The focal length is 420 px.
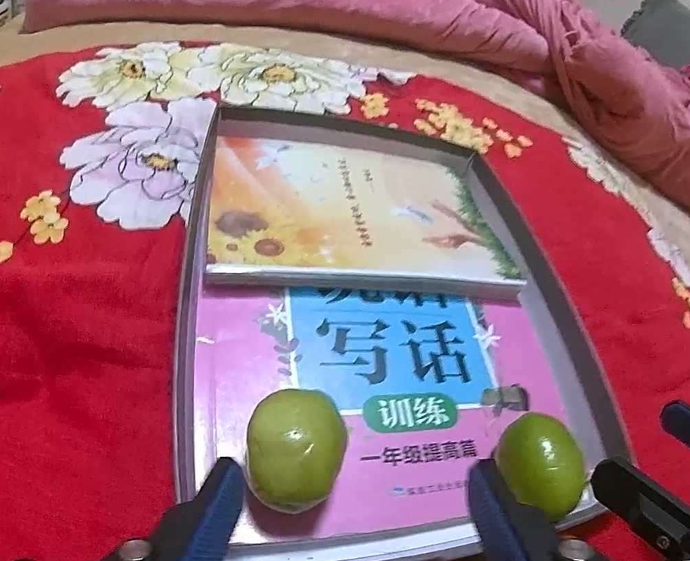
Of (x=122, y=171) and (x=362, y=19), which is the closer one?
(x=122, y=171)

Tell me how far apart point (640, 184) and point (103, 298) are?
76.0 centimetres

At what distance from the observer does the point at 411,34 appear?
61.0cm

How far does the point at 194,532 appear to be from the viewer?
0.070m

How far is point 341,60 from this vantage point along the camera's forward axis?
0.508 meters

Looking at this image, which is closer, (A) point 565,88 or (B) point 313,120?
(B) point 313,120

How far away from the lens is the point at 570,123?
0.633 metres

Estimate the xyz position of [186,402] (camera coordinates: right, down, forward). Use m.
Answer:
(-0.066, 0.048, 0.160)

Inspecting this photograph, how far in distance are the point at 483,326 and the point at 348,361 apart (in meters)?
0.096

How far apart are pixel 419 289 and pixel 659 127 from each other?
23.42 inches

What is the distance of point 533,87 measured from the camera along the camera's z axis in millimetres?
701

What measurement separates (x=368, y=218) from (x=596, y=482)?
0.681 ft

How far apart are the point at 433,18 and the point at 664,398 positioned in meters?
0.638

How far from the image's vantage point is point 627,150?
581 millimetres

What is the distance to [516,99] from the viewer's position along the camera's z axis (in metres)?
0.614

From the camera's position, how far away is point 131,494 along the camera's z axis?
142 millimetres

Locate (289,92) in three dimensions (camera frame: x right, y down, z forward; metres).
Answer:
(-0.053, -0.183, 0.380)

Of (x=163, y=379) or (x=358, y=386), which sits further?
(x=358, y=386)

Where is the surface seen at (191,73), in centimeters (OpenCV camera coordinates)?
(-14.8, -20.8, 36.2)

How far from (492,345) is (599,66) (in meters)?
0.584

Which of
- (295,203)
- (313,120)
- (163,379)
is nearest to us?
(163,379)

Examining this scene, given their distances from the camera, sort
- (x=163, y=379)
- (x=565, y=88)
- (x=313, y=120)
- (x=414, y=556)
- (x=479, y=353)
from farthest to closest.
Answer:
1. (x=565, y=88)
2. (x=313, y=120)
3. (x=479, y=353)
4. (x=163, y=379)
5. (x=414, y=556)

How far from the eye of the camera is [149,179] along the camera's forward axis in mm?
260
